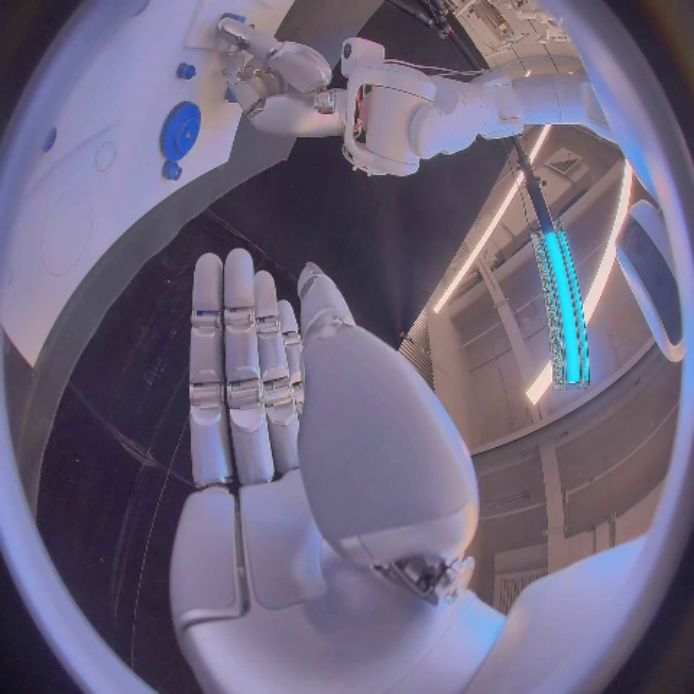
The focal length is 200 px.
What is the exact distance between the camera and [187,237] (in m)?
0.673

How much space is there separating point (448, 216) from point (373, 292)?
2.068 feet

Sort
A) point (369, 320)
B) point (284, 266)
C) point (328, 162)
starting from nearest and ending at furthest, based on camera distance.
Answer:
point (328, 162) → point (284, 266) → point (369, 320)

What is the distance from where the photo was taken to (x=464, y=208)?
0.990 meters

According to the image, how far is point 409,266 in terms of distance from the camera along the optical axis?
114.2cm

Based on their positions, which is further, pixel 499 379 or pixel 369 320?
pixel 499 379

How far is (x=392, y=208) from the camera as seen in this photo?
945 millimetres

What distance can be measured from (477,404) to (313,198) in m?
2.689

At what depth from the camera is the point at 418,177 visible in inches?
33.97

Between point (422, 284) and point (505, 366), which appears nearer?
point (422, 284)

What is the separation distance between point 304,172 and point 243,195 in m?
0.308

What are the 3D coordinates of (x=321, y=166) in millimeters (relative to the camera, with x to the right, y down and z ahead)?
(-89, -688, 783)

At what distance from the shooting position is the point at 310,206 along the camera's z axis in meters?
0.873

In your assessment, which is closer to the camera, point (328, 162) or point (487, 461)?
point (328, 162)

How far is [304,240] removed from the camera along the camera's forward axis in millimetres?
958

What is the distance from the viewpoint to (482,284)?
256.8 centimetres

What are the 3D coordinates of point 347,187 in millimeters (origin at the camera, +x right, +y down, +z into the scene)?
(37, -638, 855)

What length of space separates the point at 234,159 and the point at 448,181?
1.148 m

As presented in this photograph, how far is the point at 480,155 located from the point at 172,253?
5.682 ft

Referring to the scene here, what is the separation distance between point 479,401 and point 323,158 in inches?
108.45

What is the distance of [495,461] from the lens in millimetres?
1357

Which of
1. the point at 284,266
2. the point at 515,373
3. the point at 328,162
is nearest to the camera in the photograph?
the point at 328,162

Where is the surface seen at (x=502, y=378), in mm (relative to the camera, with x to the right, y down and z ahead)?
(2128, 333, 2035)
